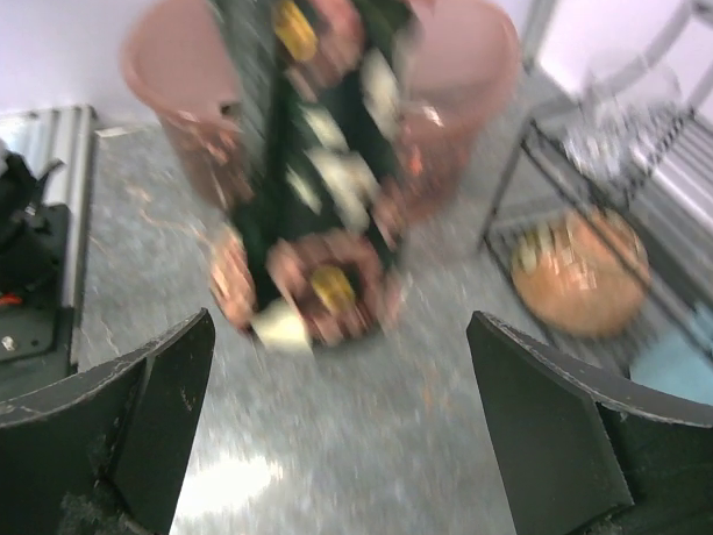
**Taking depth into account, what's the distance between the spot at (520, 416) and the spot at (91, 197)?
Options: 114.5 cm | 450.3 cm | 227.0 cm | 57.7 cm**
57.7 cm

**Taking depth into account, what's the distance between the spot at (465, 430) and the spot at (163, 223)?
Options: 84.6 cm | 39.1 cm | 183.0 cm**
39.1 cm

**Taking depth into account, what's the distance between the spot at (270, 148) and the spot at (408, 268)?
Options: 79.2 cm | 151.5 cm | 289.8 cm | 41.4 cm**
41.4 cm

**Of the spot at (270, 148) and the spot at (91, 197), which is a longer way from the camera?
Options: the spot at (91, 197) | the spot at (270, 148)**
the spot at (91, 197)

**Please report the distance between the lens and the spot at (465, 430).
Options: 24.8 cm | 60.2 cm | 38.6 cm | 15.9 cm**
38.6 cm

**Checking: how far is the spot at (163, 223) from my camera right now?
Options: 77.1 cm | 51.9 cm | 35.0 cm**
51.9 cm

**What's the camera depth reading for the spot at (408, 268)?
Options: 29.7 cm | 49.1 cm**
49.1 cm

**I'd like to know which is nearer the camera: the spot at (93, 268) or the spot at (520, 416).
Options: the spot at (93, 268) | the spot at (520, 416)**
the spot at (520, 416)

